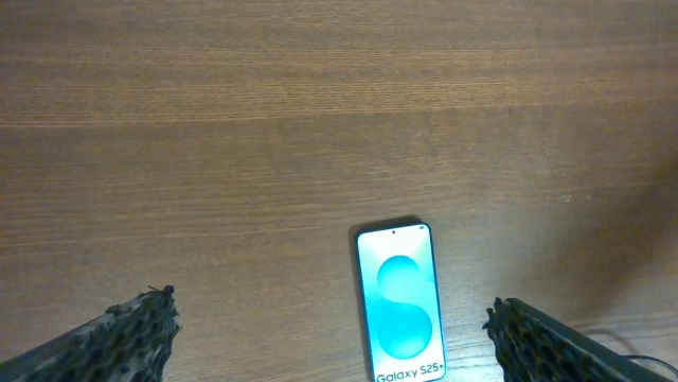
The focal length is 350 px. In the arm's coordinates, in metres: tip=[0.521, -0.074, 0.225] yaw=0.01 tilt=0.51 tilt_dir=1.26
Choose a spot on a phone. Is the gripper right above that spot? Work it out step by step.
Phone: pixel (396, 265)
Spot straight below the gripper: (296, 233)
Offset right in the image ~ 0.096 m
Offset up in the image ~ -0.031 m
Image right, in the arm's axes = (cos(yaw), sin(yaw)) = (cos(0.01), sin(0.01)) = (1.000, 0.010)
Image up, in the arm's axes = (-sin(yaw), cos(yaw)) = (-0.010, 1.000)
Move = offset right * image right + offset up * image up = 0.096 * (1.000, 0.010) + (-0.031) * (-0.010, 1.000) = (0.096, -0.030) m
Goal = tip + move = (0.521, -0.074) + (0.096, -0.030) = (0.617, -0.104) m
Length of the move = sqrt(0.096**2 + (-0.030)**2) = 0.101 m
Lined up (within 0.02 m)? 0.101 >= 0.02, so no
